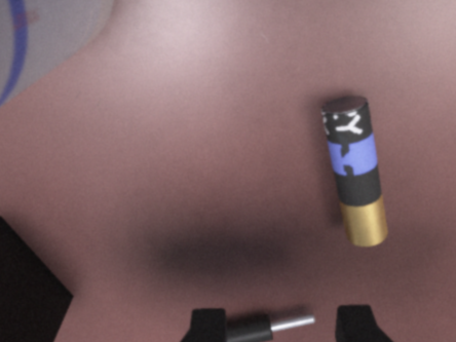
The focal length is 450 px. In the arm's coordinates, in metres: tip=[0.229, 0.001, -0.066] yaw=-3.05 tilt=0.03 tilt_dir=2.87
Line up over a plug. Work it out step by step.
Plug: at (261, 329)
Going straight down, the gripper lands at: (272, 260)
Error right in the image: about -0.004 m
Error up in the image: about -0.027 m
Image right, in the arm's axes = (cos(yaw), sin(yaw)) = (cos(-3.05), sin(-3.05)) = (-0.996, -0.091)
Image up, in the arm's axes = (-sin(yaw), cos(yaw)) = (0.091, -0.996)
Move = error right * image right + error up * image up = -0.004 * (-0.996, -0.091) + (-0.027) * (0.091, -0.996) = (0.002, 0.027) m
Target = tip + move = (0.229, 0.001) + (0.002, 0.027) = (0.231, 0.028) m
Distance to move = sqrt(0.002^2 + 0.027^2) = 0.027 m
Lined up before the move (within 0.02 m)? 0.027 >= 0.02, so no
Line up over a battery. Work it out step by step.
Battery: at (355, 168)
Going straight down, the gripper lands at: (272, 260)
Error right in the image: about 0.024 m
Error up in the image: about 0.045 m
Image right, in the arm's axes = (cos(yaw), sin(yaw)) = (cos(-3.05), sin(-3.05)) = (-0.996, -0.091)
Image up, in the arm's axes = (-sin(yaw), cos(yaw)) = (0.091, -0.996)
Move = error right * image right + error up * image up = 0.024 * (-0.996, -0.091) + 0.045 * (0.091, -0.996) = (-0.020, -0.047) m
Target = tip + move = (0.229, 0.001) + (-0.020, -0.047) = (0.209, -0.046) m
Distance to move = sqrt((-0.020)^2 + (-0.047)^2) = 0.051 m
Lined up before the move (within 0.02 m)? 0.051 >= 0.02, so no
